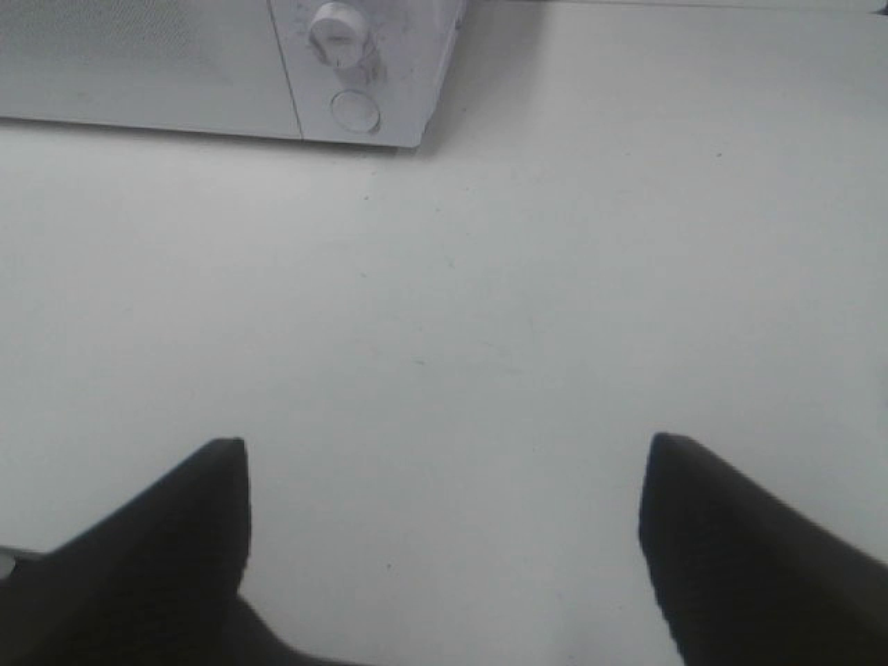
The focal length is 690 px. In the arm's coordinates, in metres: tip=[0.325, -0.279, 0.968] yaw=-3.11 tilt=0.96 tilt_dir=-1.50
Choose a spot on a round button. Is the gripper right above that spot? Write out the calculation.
Round button: at (354, 110)
Going straight down, the gripper lands at: (461, 662)
Error right in the picture ~ -0.069 m
Error up in the picture ~ 0.352 m
Picture right, in the arm's axes = (cos(yaw), sin(yaw)) = (cos(-3.11), sin(-3.11)) = (-1.000, -0.032)
Picture up, in the arm's axes = (-sin(yaw), cos(yaw)) = (0.032, -1.000)
Move = error right * picture right + error up * picture up = -0.069 * (-1.000, -0.032) + 0.352 * (0.032, -1.000) = (0.080, -0.350) m
Target = tip + move = (0.325, -0.279) + (0.080, -0.350) = (0.405, -0.629) m
Length of the move = sqrt(0.080**2 + (-0.350)**2) = 0.359 m
Lined up (within 0.02 m)? 0.359 >= 0.02, so no
